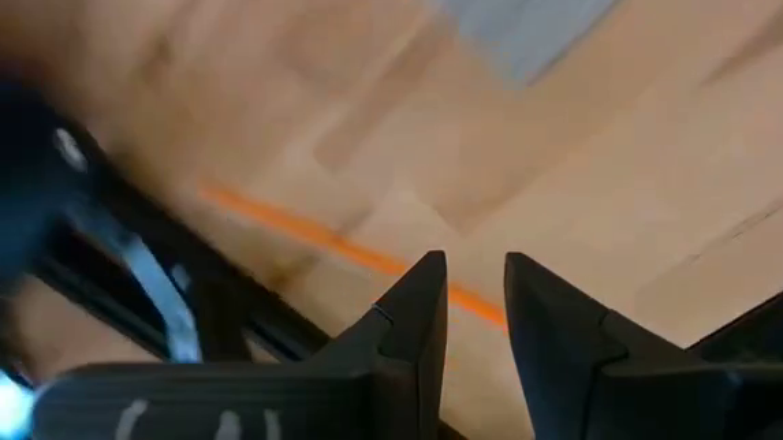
Where does the orange strip at (314,232) sit laterally compared with the fingertips? Use mm. -> left: 79
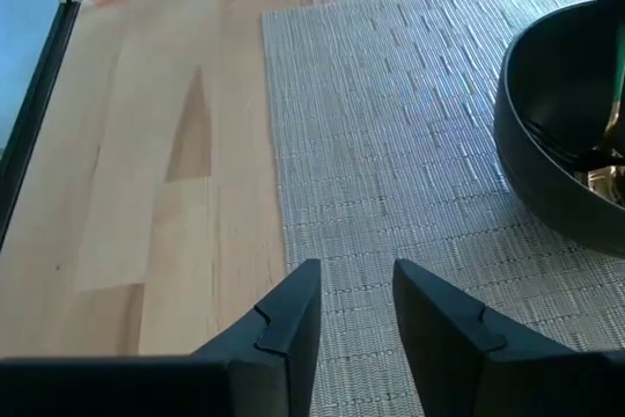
Where does the green-handled utensil at (619,57) sit laterally compared with the fingertips? Use mm. -> right: 155
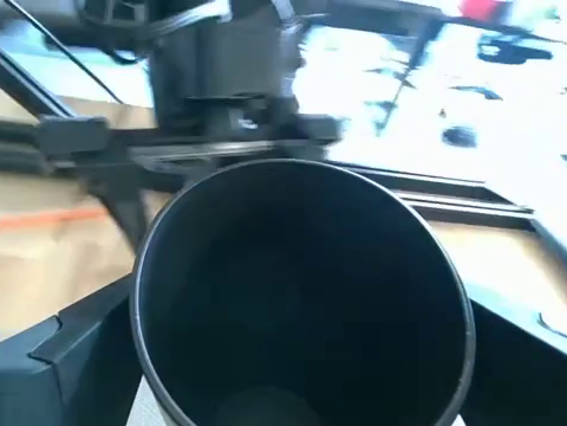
Where does the bowl at (301,295) sit laterally compared with the fingertips? Use mm. -> right: 5
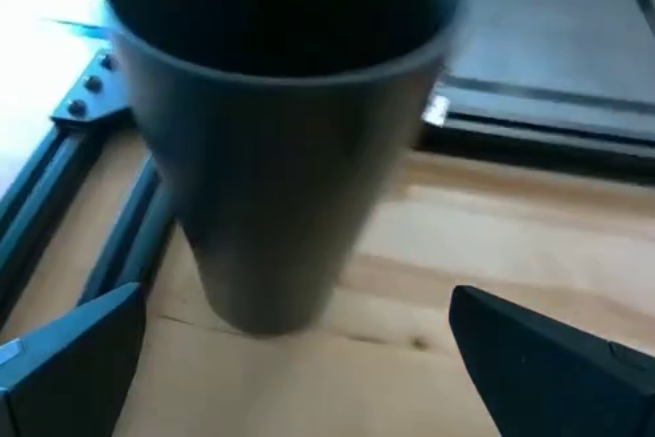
Where does the dark cup at (277,148) sit laterally compared with the fingertips? Use mm. -> left: 8
